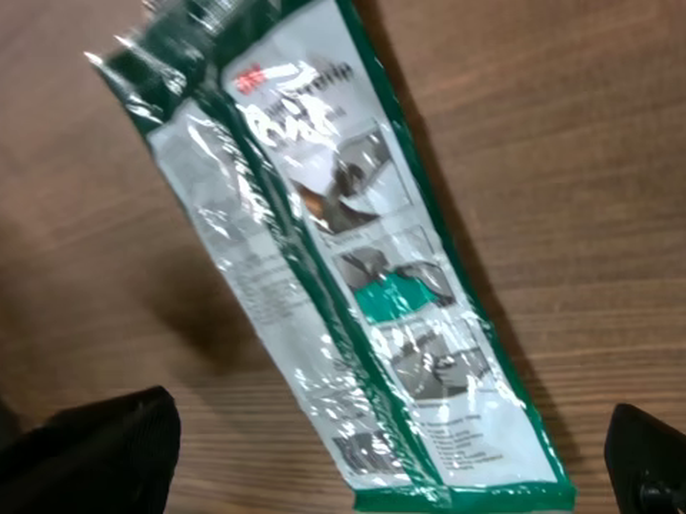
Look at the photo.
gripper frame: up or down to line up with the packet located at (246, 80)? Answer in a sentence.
To aim directly at the packet located at (246, 80), the end effector must shift, in its own frame, up.
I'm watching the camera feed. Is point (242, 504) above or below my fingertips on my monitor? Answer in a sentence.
In the picture, point (242, 504) is below the fingertips.
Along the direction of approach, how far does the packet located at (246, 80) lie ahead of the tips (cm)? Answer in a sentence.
To be level with the packet, the gripper must still advance 13.9 centimetres.
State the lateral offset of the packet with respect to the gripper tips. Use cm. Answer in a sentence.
The arm's lateral step to align the jaws with the packet is 6.4 centimetres to the left.
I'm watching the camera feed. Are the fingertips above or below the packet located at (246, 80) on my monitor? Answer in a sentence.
In the 2D image, the fingertips are below the packet located at (246, 80).
